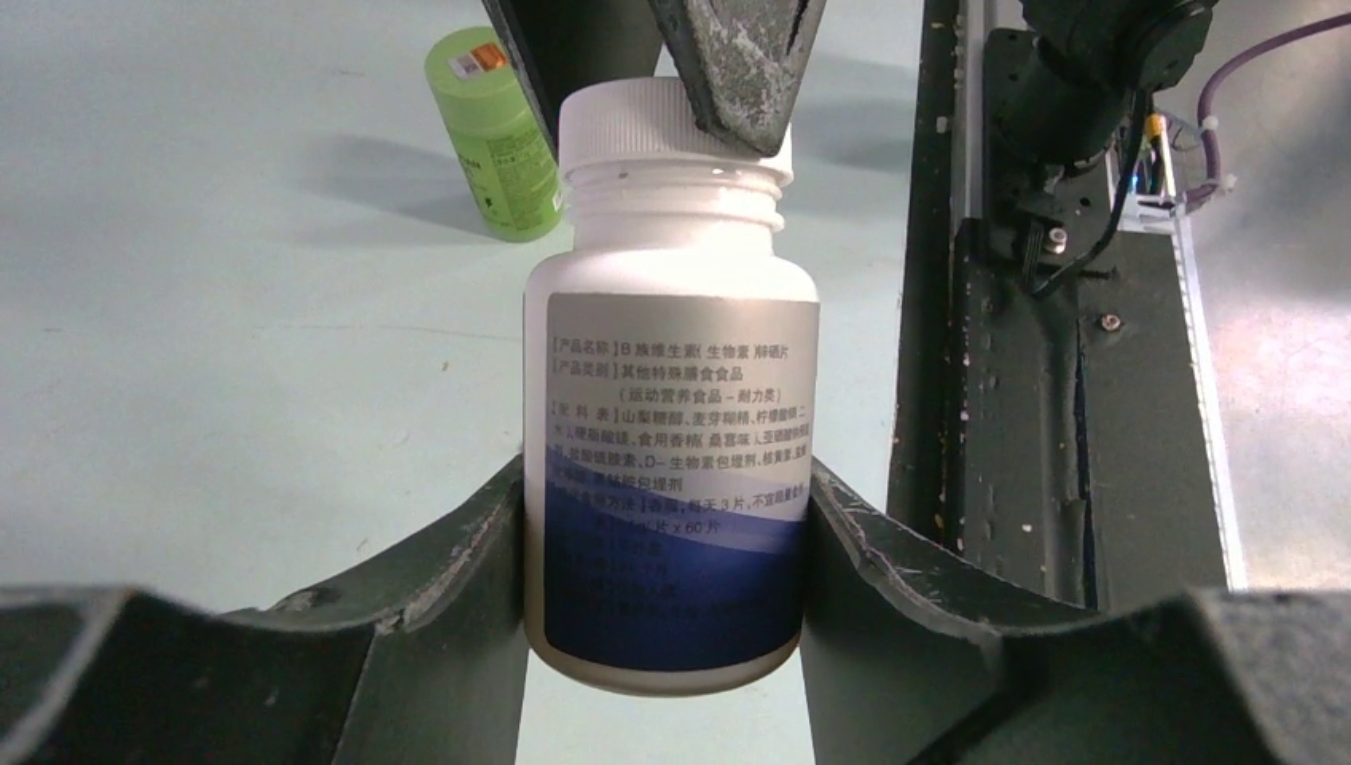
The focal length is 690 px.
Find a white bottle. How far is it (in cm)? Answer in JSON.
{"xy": [673, 314], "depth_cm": 9.9}
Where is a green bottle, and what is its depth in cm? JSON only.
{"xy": [499, 142], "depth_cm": 33.7}
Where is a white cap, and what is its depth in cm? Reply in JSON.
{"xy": [626, 118], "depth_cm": 10.1}
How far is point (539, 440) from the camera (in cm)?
10.9
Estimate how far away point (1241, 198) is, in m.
0.413
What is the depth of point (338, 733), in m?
0.058
